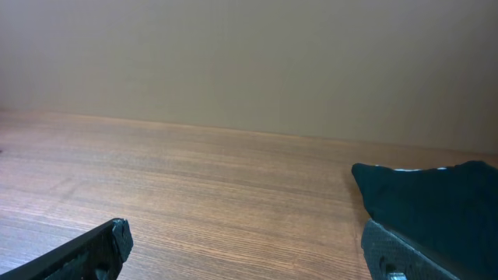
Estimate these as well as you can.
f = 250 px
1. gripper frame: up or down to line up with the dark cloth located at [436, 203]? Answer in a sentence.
It's down.
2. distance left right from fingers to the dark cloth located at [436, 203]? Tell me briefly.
Maybe 11.3 in to the right.
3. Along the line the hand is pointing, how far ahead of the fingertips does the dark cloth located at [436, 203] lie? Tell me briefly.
9.2 in or so.
